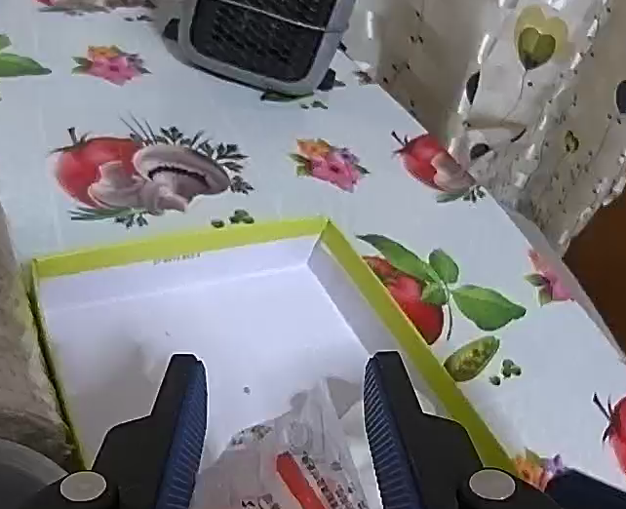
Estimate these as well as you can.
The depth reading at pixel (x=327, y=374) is 27.4 centimetres.
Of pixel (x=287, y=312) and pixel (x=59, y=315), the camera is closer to pixel (x=59, y=315).
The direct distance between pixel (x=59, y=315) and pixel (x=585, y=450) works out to 27.6 centimetres.
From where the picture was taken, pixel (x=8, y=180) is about 29.0 centimetres away.
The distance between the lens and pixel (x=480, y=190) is 42.8 centimetres.
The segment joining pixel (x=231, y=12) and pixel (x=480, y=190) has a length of 22.1 centimetres.
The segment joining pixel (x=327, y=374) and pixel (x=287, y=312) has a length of 3.8 centimetres.
